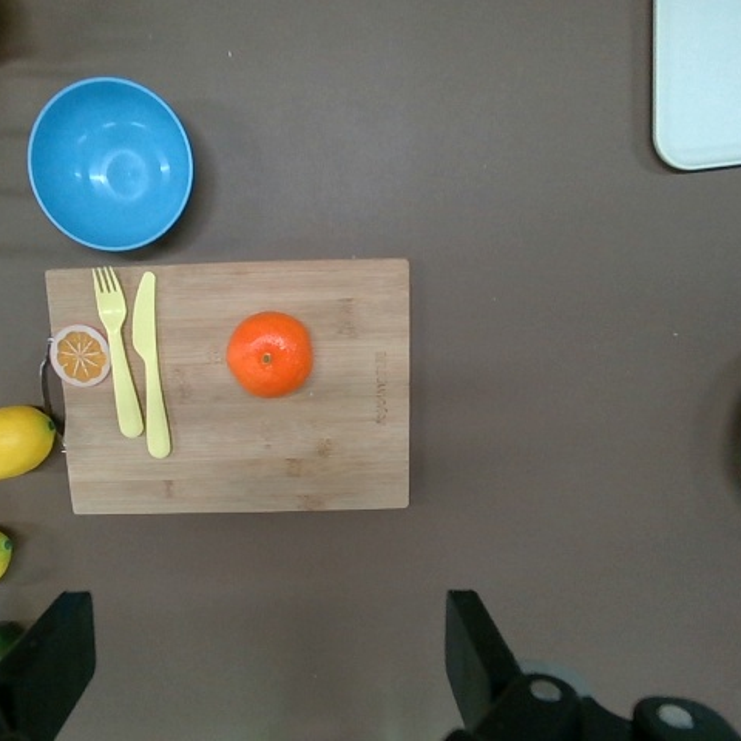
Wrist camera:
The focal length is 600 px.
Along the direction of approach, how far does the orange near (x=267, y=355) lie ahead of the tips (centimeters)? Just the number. 33.7
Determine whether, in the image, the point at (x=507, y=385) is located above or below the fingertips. above
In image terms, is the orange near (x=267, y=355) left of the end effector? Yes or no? yes
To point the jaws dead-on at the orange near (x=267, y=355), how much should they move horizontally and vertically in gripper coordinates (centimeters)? left 2.4 and up 5.1
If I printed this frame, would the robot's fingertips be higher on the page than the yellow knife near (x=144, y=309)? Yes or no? no
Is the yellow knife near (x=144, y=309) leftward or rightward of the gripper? left
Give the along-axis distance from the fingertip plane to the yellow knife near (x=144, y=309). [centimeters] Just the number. 38.6
